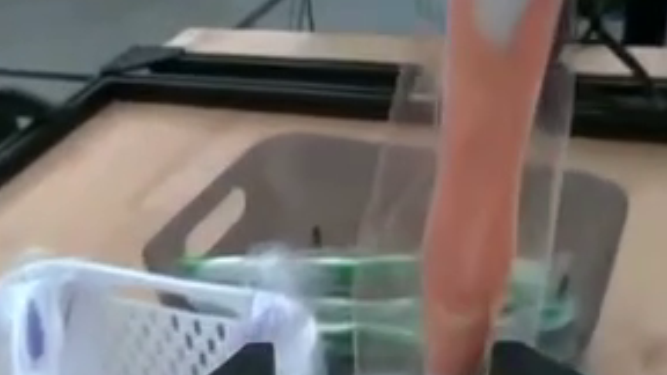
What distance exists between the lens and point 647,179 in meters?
0.500

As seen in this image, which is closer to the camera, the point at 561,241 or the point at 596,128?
the point at 561,241

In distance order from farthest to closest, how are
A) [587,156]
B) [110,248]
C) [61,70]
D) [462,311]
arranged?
[61,70]
[587,156]
[110,248]
[462,311]

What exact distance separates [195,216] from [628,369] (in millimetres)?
223

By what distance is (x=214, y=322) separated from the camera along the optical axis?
30.8cm

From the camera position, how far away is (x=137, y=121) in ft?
2.110

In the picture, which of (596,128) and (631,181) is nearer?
(631,181)

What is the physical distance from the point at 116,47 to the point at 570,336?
3.205 m

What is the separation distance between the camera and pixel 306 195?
43.2 cm

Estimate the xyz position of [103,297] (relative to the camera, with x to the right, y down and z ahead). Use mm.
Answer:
(-101, 48, 322)

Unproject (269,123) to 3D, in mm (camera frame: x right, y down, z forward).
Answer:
(-52, -51, 616)

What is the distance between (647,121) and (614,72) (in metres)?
0.073

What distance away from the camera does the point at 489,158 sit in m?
0.111

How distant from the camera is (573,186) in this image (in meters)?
0.363

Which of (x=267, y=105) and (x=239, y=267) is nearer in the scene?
(x=239, y=267)

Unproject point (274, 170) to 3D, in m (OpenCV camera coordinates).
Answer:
(-0.033, -0.009, 0.421)

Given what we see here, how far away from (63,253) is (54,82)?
275.4 cm

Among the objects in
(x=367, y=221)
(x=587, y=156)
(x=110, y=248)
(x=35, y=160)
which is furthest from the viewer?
(x=35, y=160)

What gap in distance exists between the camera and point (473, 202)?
0.115 meters

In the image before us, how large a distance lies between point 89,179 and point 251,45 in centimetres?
26.8

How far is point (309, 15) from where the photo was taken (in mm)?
3224

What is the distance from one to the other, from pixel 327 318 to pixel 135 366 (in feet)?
0.302

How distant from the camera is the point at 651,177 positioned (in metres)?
0.502
